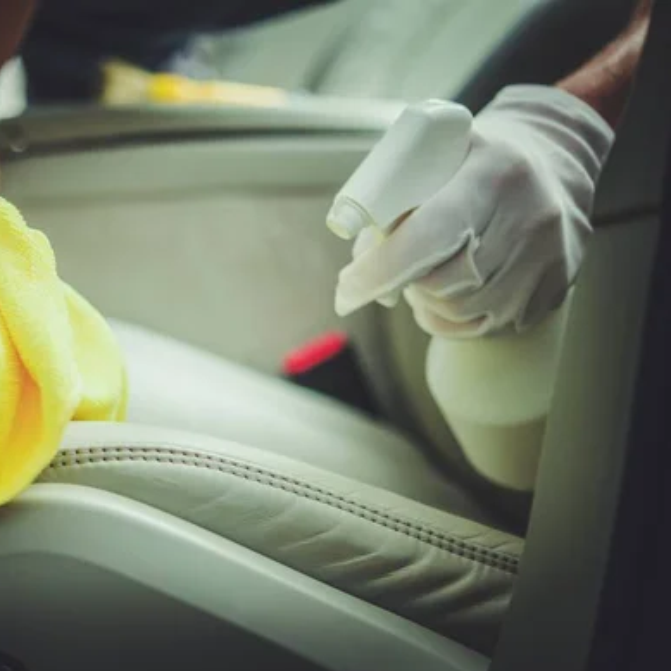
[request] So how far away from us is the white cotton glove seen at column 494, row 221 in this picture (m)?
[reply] 0.912 m
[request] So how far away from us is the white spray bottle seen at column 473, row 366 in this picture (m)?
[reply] 1.026 m
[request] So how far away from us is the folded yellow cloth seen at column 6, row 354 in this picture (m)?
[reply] 0.816 m
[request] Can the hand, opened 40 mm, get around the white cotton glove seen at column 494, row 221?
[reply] No
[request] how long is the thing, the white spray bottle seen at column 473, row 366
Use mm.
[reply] 241 mm
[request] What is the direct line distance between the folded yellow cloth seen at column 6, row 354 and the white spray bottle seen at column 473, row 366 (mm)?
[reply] 356 mm
